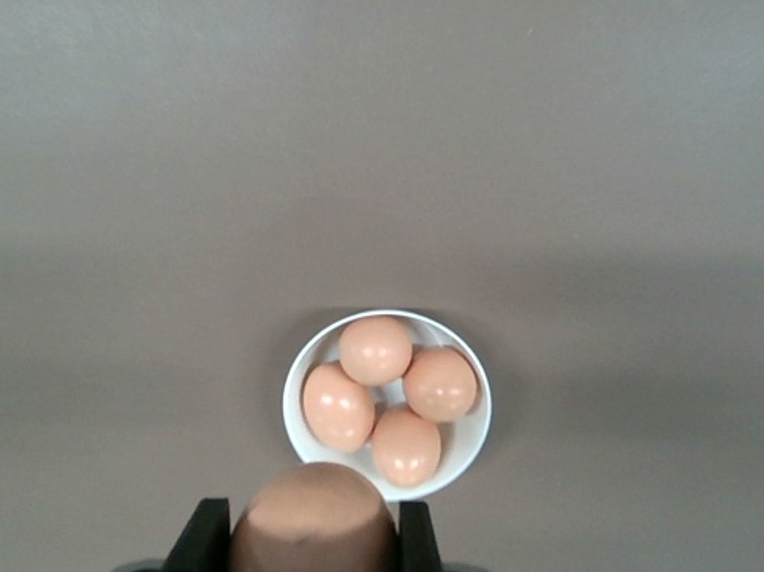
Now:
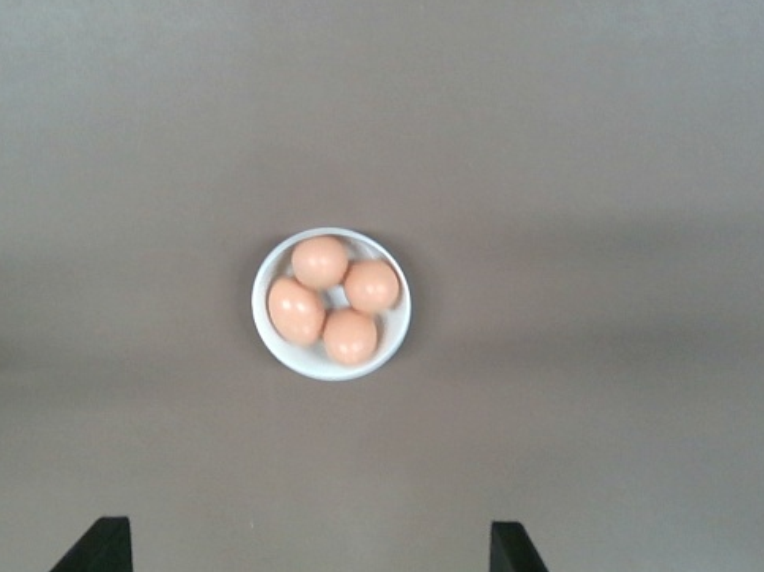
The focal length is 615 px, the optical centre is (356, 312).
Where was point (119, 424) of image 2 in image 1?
[101, 527]
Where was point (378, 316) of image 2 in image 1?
[446, 424]
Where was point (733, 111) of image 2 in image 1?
out of view
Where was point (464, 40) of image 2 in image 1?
[581, 75]
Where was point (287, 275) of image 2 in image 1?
[329, 362]
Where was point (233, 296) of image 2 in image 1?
[258, 382]
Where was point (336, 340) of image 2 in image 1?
[389, 451]
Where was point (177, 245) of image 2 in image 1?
[191, 312]
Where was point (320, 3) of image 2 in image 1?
[398, 19]
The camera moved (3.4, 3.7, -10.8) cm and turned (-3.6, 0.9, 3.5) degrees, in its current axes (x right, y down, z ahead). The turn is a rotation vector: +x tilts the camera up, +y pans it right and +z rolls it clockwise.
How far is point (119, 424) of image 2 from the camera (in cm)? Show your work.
Same point in image 1: (101, 527)
Lens distortion: small
With the camera's turn undone = (101, 527) rotated by (3.6, -0.9, -3.5) degrees = (107, 501)
Disparity in y = 501 - 424 = 77 px
Pixels from centre = 501 - 312 = 189 px
Depth = (focal length × move down - pixels from centre × move ahead) / disparity = (615 × 3.7 - 189 × (-10.8)) / 77 = (2275.5 - (-2041.2)) / 77 = 4316.7 / 77 = 56.1 cm
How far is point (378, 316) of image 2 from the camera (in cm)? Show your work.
Same point in image 1: (446, 424)
Lens distortion: small
With the camera's turn undone = (446, 424) rotated by (3.6, -0.9, -3.5) degrees = (441, 379)
Disparity in x = 441 - 378 = 63 px
Pixels from centre = 441 - 356 = 85 px
Depth = (focal length × move right - pixels from centre × move ahead) / disparity = (615 × 3.4 - 85 × (-10.8)) / 63 = (2091 - (-918)) / 63 = 3009 / 63 = 47.8 cm
